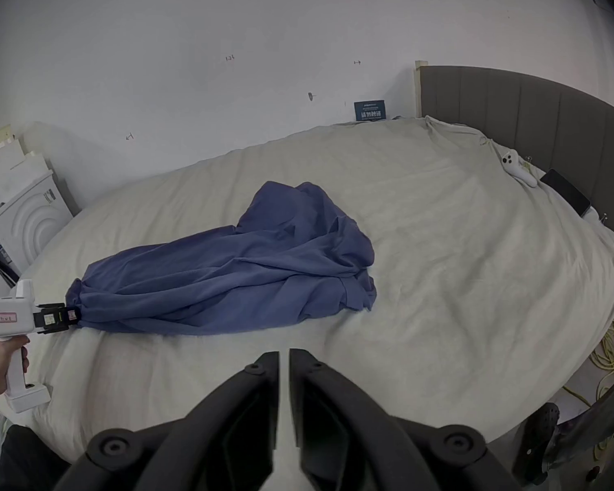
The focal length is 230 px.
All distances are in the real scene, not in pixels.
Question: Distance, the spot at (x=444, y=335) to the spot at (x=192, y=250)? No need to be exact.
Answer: 41 cm.

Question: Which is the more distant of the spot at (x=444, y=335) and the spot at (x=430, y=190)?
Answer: The spot at (x=430, y=190).

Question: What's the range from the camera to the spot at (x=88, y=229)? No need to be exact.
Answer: 61 cm.

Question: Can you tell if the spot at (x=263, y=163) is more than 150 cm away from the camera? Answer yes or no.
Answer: No.

